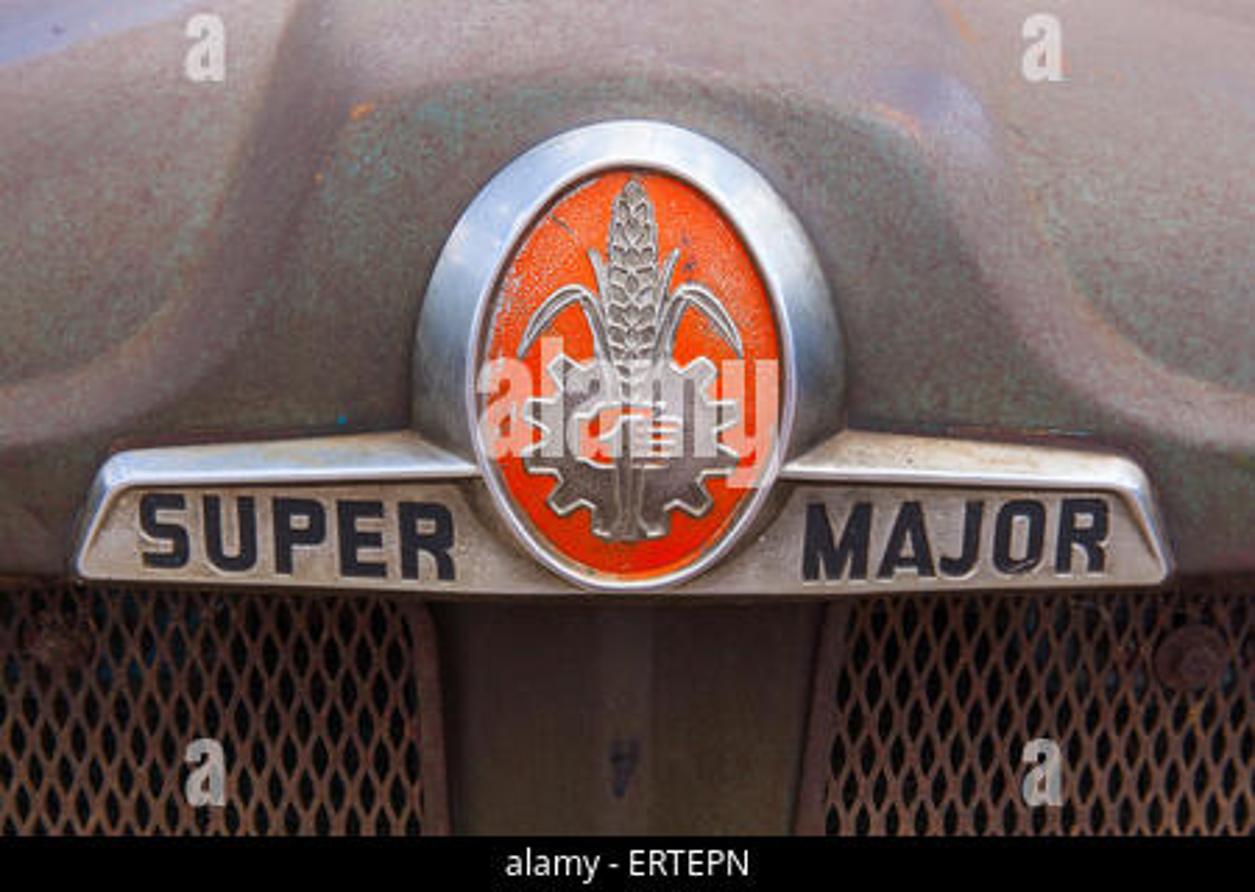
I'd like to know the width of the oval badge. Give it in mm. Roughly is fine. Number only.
88
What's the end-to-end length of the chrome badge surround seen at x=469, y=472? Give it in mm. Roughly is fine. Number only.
308
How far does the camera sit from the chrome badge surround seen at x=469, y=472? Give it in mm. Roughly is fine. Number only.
563
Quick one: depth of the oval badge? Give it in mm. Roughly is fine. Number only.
555
